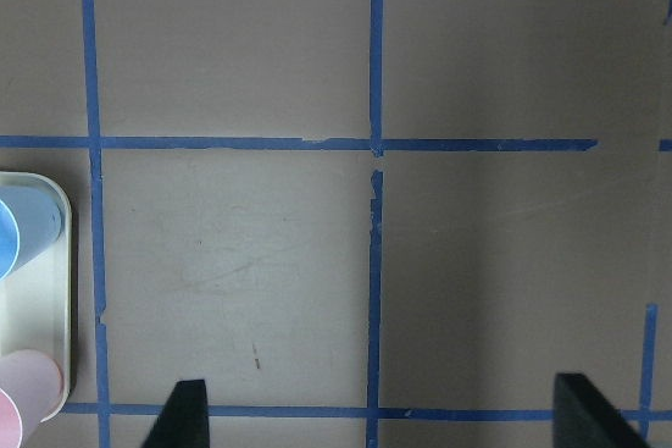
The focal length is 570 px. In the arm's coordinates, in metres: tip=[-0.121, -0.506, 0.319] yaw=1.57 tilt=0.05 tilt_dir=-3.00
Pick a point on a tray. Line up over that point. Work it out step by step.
Tray: pixel (22, 311)
Spot straight below the gripper: (354, 226)
Gap right in the image ≈ -0.294 m
Gap up in the image ≈ -0.070 m
Image right, in the arm's axes = (cos(yaw), sin(yaw)) = (cos(1.57), sin(1.57)) = (0.001, 1.000)
Image up, in the arm's axes = (-sin(yaw), cos(yaw)) = (-1.000, 0.001)
Move = gap right · image right + gap up · image up = -0.294 · (0.001, 1.000) + (-0.070) · (-1.000, 0.001) = (0.070, -0.294) m
Goal = tip + move = (-0.121, -0.506) + (0.070, -0.294) = (-0.051, -0.800) m
Distance to move = √(0.070² + (-0.294)²) = 0.302 m
Lined up to begin with (within 0.02 m)? 0.302 ≥ 0.02, so no
